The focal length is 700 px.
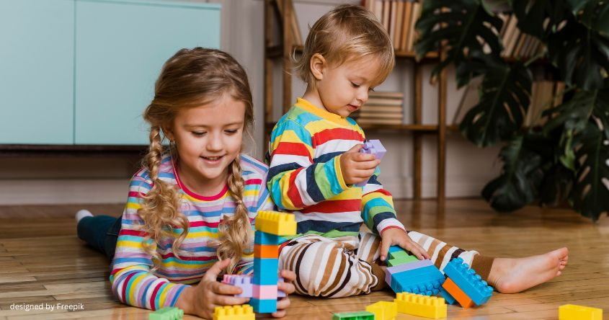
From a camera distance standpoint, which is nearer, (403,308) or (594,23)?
(403,308)

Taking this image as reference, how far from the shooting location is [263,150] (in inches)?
143

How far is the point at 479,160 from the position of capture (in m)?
4.11

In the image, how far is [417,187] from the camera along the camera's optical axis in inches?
153

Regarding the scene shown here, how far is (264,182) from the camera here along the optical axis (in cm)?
141

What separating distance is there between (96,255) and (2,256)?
0.77 ft

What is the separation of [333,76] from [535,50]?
278 cm

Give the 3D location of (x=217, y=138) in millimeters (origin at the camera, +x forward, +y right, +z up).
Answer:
(1259, -156, 39)

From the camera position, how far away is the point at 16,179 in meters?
3.18

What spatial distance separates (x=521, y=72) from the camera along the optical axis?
3.01 metres

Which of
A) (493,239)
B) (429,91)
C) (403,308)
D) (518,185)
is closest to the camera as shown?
(403,308)

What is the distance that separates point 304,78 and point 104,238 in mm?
725

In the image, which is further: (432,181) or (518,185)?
(432,181)

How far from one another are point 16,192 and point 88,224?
52.6 inches

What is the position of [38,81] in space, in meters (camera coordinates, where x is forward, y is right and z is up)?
(2.66, -1.00, 0.29)

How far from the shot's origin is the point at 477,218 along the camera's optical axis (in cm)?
291

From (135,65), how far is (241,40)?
90 centimetres

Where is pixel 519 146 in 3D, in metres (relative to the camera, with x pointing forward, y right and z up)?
(2.99, 0.91, 0.06)

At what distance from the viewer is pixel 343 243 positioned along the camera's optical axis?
1468mm

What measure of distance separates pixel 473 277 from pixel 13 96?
77.6 inches

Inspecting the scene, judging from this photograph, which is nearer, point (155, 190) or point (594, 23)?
point (155, 190)

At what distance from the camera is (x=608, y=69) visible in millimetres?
2676

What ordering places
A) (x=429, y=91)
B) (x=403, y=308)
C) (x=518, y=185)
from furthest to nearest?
(x=429, y=91)
(x=518, y=185)
(x=403, y=308)
